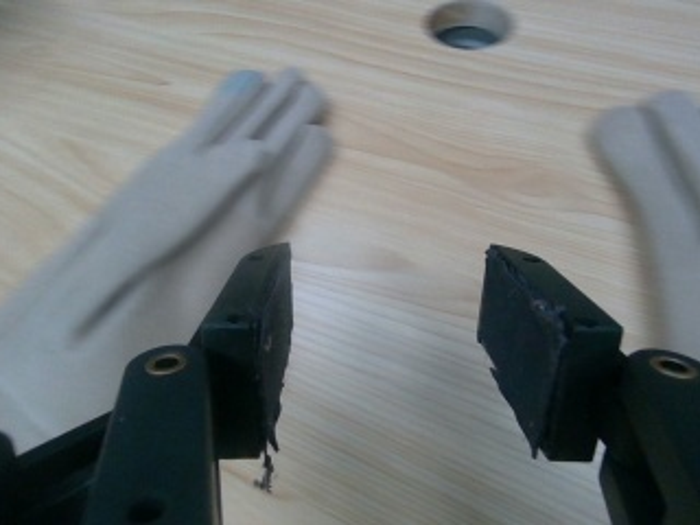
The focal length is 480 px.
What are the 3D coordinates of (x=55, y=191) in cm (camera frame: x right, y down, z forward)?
(-14.2, -3.4, 22.6)

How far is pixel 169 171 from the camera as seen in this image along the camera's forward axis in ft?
0.635

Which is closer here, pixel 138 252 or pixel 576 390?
pixel 576 390

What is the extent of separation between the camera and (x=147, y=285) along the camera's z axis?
17.5cm

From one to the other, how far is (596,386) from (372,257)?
0.407 feet

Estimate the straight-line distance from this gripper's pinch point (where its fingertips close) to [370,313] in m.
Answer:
0.069

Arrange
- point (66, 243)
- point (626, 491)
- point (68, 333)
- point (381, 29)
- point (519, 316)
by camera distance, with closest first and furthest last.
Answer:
1. point (626, 491)
2. point (519, 316)
3. point (68, 333)
4. point (66, 243)
5. point (381, 29)

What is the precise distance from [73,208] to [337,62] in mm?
156

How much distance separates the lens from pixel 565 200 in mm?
202

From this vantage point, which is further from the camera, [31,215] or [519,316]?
[31,215]

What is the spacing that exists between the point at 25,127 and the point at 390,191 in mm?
203

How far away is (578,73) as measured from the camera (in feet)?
0.801

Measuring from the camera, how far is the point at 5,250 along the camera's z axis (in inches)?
8.21

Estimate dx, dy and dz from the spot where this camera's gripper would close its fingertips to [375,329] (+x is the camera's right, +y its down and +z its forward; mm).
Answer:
(3, 18, 64)

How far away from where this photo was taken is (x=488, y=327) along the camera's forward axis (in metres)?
0.104

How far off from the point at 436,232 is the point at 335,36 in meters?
0.150

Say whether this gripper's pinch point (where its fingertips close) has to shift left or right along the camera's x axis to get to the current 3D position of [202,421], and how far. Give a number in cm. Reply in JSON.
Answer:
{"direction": "left", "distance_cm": 2.5}

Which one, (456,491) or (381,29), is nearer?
(456,491)

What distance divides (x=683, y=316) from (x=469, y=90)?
14.4cm

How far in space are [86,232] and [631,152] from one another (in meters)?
0.236

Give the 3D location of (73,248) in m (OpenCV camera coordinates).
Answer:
(-0.120, -0.006, 0.202)

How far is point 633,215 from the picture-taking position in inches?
7.67

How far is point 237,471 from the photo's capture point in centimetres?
15.3

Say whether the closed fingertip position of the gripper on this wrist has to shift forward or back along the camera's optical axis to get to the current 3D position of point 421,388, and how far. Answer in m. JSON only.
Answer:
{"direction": "forward", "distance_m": 0.051}

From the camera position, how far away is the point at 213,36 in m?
0.286

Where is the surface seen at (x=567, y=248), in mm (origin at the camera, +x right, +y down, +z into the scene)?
(86, -6, 190)

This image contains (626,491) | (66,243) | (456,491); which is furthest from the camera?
(66,243)
